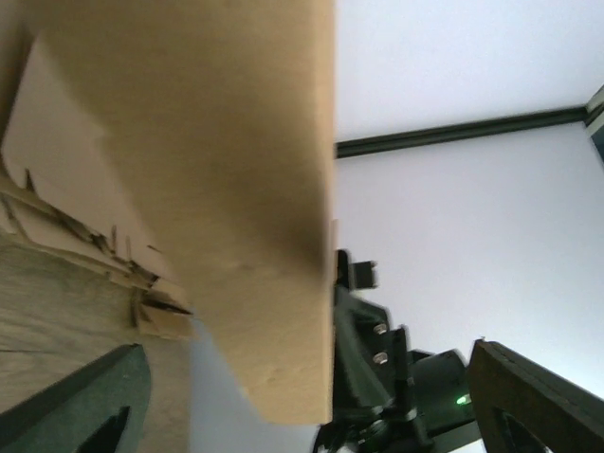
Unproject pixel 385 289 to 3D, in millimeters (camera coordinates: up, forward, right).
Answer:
(-131, 772, 174)

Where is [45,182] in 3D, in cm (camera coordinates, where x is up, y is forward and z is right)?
(4.4, 36.8, -25.4)

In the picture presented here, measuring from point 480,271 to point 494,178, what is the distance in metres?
0.219

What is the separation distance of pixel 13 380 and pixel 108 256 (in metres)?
0.156

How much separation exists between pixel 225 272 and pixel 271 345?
0.036 m

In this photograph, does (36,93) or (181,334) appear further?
(181,334)

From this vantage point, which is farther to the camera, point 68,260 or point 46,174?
point 68,260

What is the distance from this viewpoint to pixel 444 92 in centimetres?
74.2

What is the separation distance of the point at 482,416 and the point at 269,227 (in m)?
0.069

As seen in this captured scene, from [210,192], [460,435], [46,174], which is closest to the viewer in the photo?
[210,192]

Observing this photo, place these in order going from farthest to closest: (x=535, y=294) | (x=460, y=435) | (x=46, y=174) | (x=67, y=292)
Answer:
(x=535, y=294)
(x=67, y=292)
(x=46, y=174)
(x=460, y=435)

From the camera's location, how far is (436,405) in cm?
28.1

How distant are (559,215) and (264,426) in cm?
74.2

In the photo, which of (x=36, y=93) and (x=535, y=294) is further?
(x=535, y=294)

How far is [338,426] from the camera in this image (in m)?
0.289

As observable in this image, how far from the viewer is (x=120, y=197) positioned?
49.0cm

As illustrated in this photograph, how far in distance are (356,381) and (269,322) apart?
0.445 feet

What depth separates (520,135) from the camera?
33.26 inches

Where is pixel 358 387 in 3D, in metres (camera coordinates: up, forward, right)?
(-0.091, 0.207, 0.032)

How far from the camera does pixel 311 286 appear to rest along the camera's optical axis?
0.267 ft

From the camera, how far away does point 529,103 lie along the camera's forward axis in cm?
80.7

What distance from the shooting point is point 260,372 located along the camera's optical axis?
11.9 centimetres

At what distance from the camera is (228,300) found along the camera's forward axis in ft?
0.277
